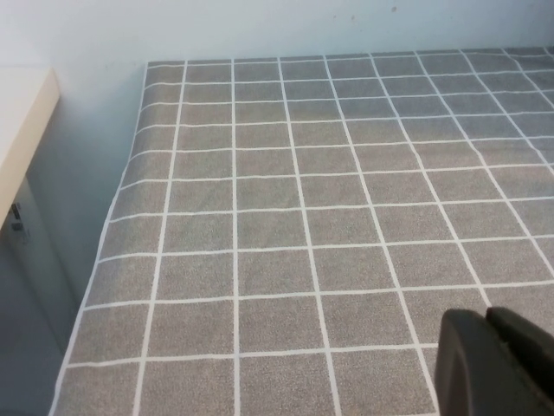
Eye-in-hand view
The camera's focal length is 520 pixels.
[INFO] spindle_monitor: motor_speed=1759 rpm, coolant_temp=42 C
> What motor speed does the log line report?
1759 rpm
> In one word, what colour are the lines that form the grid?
White
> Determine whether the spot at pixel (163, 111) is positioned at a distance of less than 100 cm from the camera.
yes
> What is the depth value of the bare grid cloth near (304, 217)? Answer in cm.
37.1 cm
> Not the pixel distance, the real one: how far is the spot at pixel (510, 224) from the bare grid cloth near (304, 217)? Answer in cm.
14.2 cm
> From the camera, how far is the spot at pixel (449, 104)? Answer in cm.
49.2 cm
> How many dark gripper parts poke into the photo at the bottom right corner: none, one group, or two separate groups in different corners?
One group
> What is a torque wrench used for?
It is used to tighten a bolt or nut to a specific torque.
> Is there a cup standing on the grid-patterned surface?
No, there is no cup on the surface.
